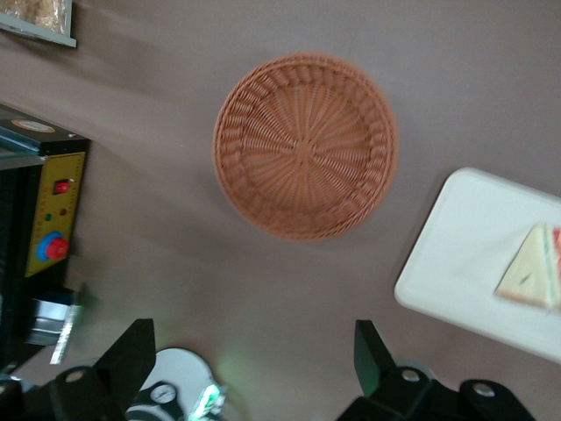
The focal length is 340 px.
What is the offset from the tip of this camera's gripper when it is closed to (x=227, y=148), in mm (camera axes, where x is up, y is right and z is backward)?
(164, -81, -409)

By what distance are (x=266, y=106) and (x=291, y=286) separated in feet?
1.106

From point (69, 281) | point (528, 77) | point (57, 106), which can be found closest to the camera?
point (528, 77)

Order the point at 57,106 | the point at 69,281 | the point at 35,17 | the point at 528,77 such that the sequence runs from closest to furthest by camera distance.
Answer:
the point at 528,77
the point at 35,17
the point at 57,106
the point at 69,281

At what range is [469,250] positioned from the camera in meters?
0.598

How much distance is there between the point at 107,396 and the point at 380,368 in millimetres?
82

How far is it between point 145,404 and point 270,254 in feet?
1.113

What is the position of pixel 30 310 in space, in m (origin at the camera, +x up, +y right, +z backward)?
(-0.181, -0.481, -0.644)

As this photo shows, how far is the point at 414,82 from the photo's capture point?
54.3 centimetres

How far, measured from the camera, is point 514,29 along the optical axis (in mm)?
507

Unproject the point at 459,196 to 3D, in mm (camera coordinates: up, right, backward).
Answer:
(31, 301, -576)

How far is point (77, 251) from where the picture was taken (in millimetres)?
705

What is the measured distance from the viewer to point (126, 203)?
0.663 m

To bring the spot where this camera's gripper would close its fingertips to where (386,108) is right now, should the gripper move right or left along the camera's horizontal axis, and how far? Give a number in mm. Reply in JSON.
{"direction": "right", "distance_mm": 164}

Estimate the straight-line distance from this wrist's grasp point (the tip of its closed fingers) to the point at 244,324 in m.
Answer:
0.567

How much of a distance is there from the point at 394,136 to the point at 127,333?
471 millimetres

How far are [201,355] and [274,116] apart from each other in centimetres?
52.7

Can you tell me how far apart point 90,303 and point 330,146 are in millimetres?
609

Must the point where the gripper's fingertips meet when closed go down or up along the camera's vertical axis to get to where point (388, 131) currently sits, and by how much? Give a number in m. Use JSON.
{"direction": "up", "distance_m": 0.179}

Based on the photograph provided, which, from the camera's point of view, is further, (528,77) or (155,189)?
(155,189)

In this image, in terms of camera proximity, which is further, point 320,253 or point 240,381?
point 240,381

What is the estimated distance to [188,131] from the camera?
2.005 feet

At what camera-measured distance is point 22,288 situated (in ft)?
1.968

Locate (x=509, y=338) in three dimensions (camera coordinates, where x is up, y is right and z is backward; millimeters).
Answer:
(-229, 423, -630)

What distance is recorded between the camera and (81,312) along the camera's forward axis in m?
0.745

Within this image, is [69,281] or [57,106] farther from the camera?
[69,281]

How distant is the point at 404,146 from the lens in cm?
57.0
